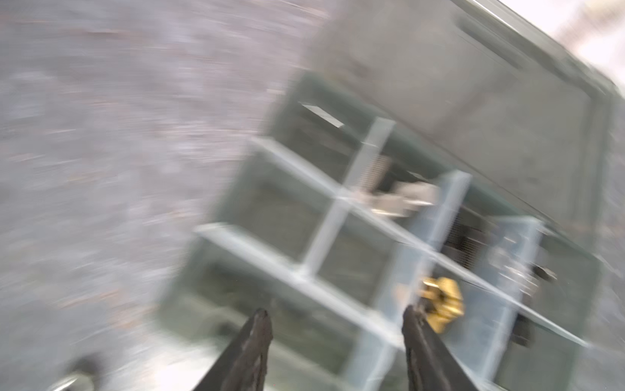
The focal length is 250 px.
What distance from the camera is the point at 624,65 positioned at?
0.281 meters

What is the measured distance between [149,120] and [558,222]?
1.350 feet

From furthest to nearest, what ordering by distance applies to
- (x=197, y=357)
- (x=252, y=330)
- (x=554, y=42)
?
(x=554, y=42)
(x=197, y=357)
(x=252, y=330)

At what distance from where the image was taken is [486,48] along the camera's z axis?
26.3 cm

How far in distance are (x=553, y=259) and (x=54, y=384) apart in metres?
0.414

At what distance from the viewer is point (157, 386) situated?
0.719ft

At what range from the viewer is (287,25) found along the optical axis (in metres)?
0.248

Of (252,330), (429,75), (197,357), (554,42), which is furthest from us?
(554,42)

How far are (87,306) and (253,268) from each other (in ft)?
0.416

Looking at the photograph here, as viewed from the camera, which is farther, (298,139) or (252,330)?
(298,139)

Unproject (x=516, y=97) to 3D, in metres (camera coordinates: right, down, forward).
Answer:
(0.227, -0.102, 0.261)

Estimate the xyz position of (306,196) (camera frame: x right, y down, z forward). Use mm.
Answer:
(-4, 0, 232)

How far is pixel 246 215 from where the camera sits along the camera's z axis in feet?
0.753

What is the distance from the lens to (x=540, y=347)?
22.0 centimetres

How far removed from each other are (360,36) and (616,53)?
326 millimetres

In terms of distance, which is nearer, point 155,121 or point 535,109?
point 155,121

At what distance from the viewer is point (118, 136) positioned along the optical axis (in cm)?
22.9

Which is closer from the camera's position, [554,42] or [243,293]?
[243,293]

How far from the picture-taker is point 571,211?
25.6 centimetres

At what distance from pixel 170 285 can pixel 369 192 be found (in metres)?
0.180

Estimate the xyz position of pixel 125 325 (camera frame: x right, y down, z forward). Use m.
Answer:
(-0.145, 0.094, 0.220)

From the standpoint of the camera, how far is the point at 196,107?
0.774ft

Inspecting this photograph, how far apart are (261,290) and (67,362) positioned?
0.146 m
